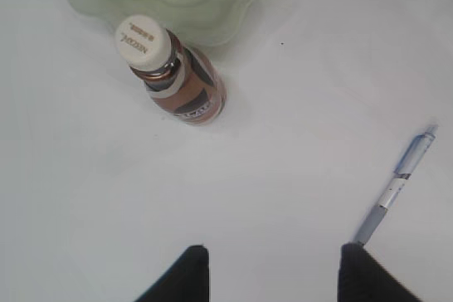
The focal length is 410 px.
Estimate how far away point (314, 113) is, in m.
0.408
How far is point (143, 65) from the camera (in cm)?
25.9
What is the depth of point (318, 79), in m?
0.409
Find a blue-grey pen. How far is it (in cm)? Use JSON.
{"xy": [421, 143], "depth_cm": 39.2}
